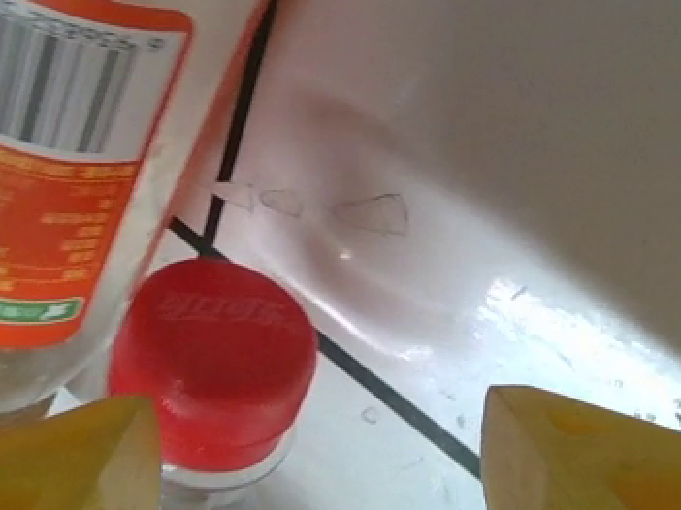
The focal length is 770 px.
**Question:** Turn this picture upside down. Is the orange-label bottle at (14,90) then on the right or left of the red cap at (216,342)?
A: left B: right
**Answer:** B: right

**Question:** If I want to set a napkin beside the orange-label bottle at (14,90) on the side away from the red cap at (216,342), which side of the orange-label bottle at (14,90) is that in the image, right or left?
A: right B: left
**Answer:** B: left

